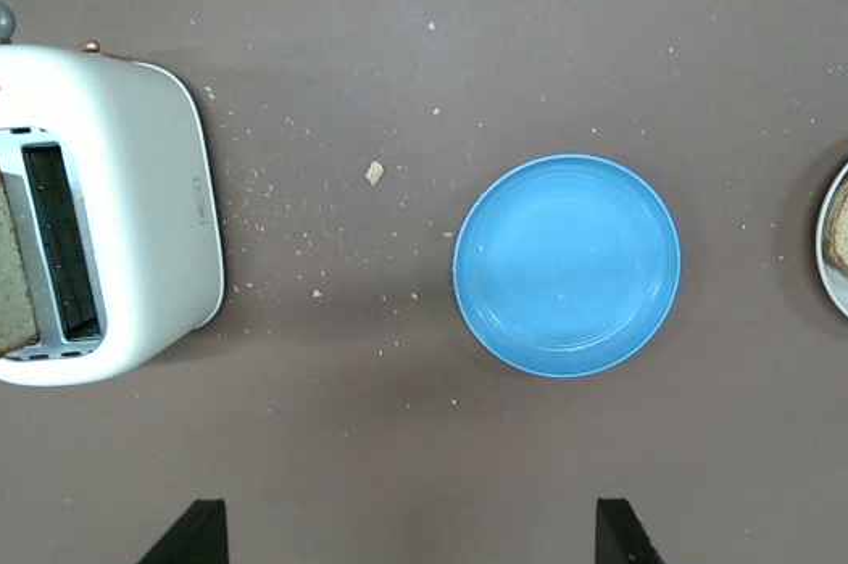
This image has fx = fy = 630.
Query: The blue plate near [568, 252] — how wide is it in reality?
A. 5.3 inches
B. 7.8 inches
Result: B
